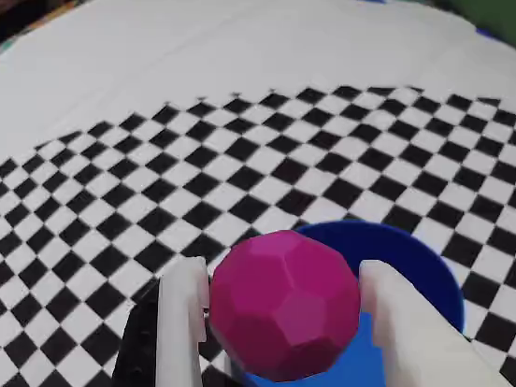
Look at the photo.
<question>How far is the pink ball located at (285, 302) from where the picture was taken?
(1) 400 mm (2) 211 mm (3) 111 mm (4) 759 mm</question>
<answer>3</answer>
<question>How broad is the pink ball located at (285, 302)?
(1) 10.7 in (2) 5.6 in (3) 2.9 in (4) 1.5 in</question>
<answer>4</answer>
